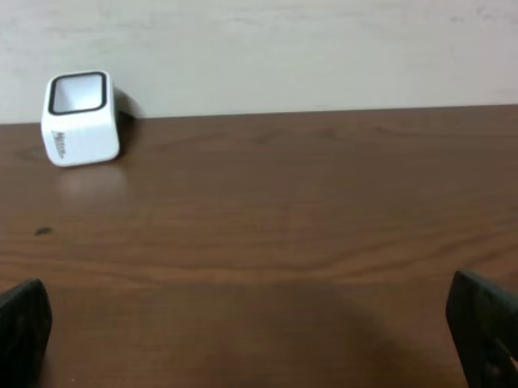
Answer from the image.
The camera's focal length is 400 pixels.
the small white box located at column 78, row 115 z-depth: 47.1 cm.
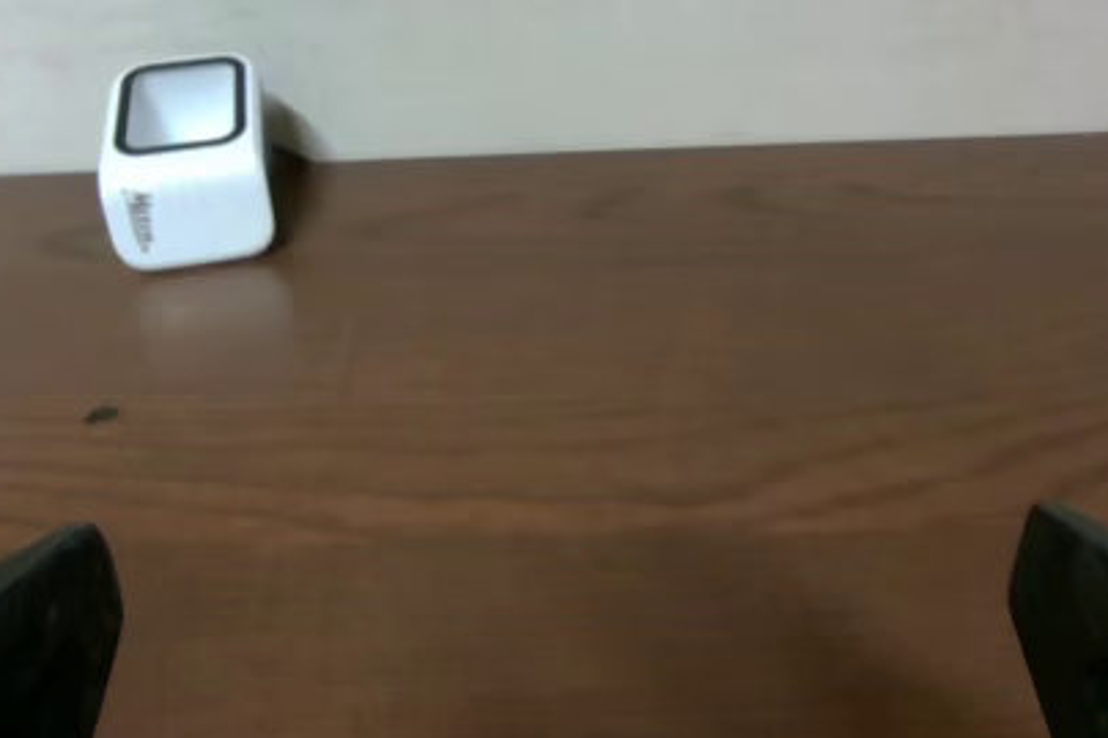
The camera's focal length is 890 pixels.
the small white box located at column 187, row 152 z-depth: 47.2 cm.
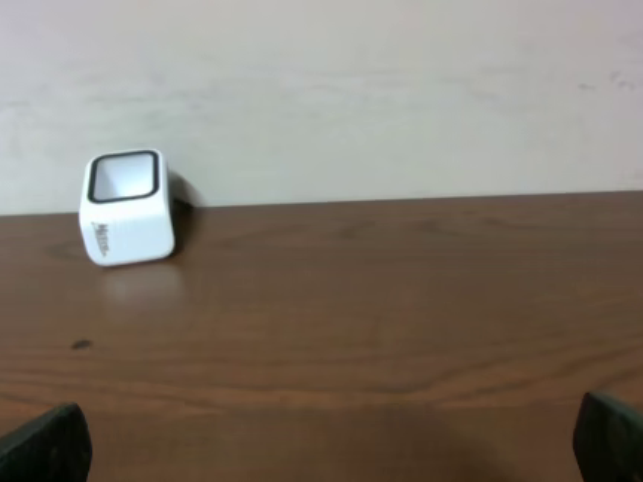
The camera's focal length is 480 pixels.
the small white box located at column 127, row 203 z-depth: 47.2 cm.
